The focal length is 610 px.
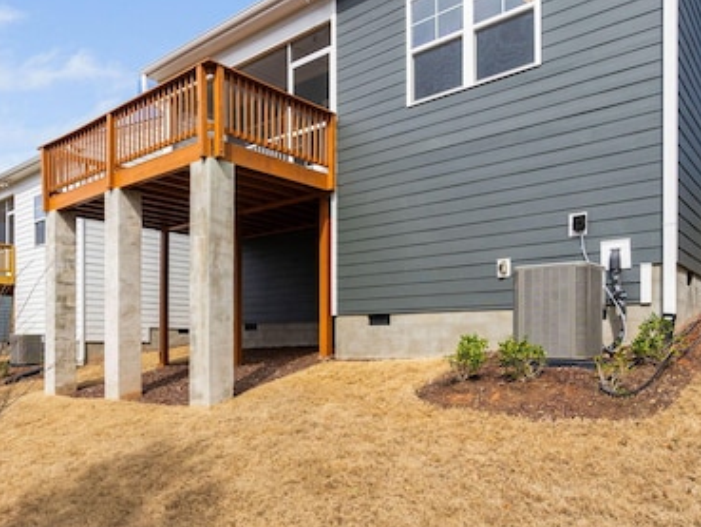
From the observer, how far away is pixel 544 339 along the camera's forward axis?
20.3ft

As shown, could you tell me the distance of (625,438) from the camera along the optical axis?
4.47 m

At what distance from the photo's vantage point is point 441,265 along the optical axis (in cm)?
788

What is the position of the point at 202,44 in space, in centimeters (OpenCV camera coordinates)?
(-281, -412, 1127)

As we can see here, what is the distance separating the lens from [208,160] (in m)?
7.06

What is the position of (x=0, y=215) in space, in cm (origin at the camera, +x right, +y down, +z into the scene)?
(-1125, -153, 1865)

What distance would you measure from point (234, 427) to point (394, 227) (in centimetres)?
369

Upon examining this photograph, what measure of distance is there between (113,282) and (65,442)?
2.40 m

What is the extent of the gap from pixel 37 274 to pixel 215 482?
13233 millimetres

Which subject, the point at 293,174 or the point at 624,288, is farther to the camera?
the point at 293,174

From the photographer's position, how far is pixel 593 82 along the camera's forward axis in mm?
6825

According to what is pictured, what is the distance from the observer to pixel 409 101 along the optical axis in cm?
836

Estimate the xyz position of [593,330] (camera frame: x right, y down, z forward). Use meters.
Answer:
(2.31, 0.64, 6.05)

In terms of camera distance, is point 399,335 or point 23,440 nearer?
point 23,440

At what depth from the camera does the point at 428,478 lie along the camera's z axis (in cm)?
425

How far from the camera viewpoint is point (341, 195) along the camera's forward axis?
9.03 meters

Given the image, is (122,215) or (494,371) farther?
(122,215)

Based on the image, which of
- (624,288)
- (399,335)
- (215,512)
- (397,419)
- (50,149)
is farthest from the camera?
(50,149)

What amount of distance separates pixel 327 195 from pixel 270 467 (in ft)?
16.8

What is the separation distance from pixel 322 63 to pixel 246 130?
9.75 feet

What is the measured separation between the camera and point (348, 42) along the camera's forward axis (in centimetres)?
920

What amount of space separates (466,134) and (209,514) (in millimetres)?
5487

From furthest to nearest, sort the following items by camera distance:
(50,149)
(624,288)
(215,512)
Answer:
1. (50,149)
2. (624,288)
3. (215,512)
